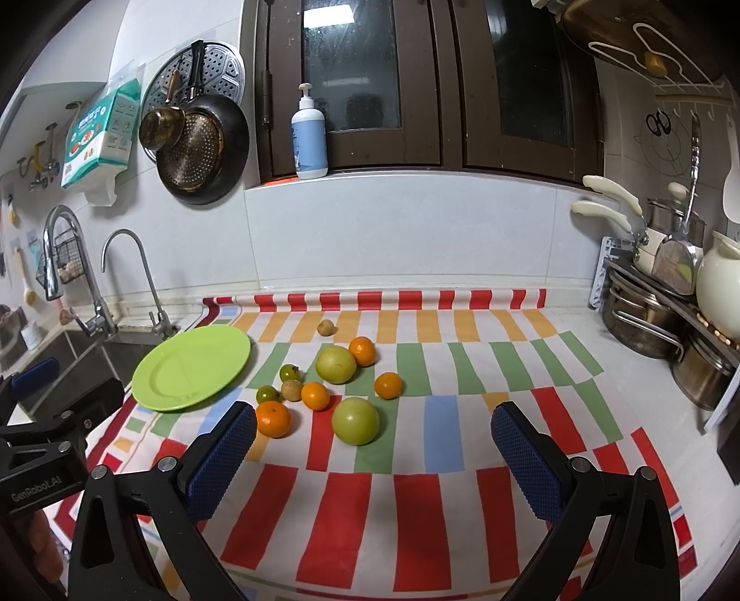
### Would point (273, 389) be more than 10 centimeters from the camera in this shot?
Yes

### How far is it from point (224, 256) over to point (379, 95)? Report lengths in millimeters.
They're about 447 millimeters apart.

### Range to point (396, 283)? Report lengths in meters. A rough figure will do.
The camera is 0.53 meters from point (396, 283).

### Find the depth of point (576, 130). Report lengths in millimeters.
Estimated at 398 millimeters.

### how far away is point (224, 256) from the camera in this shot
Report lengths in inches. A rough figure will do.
It's 21 inches away.

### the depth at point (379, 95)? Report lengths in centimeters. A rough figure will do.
It's about 43 centimeters away.

